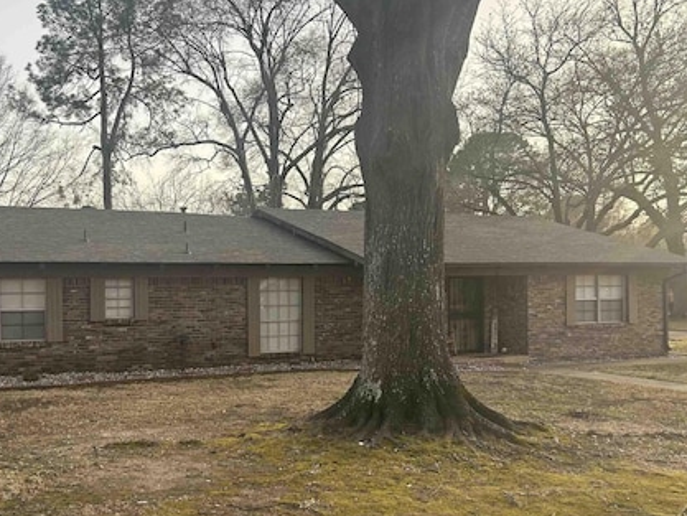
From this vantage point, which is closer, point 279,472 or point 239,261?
point 279,472

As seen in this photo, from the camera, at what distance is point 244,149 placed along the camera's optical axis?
35241mm

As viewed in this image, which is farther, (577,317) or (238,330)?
(577,317)

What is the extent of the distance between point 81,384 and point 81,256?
2581 millimetres

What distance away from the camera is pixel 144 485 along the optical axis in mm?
6197

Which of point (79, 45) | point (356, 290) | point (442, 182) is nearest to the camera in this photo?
point (442, 182)

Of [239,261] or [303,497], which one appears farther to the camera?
[239,261]

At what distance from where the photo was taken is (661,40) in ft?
105

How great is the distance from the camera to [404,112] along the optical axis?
856cm

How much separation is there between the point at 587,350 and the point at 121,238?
11.4 m

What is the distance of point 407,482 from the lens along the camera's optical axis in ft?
21.2

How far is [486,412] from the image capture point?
8476mm

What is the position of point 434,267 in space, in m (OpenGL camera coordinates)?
(1.02, -0.12, -8.61)

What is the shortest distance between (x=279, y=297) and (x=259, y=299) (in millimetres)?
549

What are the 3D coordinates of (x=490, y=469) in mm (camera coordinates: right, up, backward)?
(1360, -1969, -7011)

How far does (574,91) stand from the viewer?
31.9 m

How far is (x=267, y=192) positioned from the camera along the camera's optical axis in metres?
35.1

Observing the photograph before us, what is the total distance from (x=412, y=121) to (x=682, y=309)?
35.2m

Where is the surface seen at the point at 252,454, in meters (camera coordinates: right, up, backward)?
(-0.92, -2.00, -7.48)

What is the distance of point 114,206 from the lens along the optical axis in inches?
1315

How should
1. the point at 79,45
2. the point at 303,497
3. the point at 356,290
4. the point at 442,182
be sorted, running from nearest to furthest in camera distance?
the point at 303,497
the point at 442,182
the point at 356,290
the point at 79,45

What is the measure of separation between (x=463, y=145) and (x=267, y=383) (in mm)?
22817

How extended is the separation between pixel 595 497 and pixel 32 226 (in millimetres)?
13321
